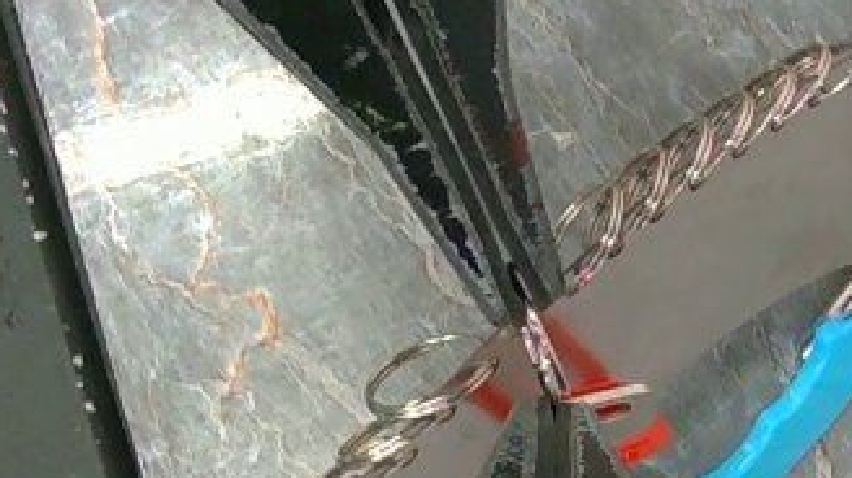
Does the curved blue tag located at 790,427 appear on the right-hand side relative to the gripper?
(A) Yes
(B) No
A
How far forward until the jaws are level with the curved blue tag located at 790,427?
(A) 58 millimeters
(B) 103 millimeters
A
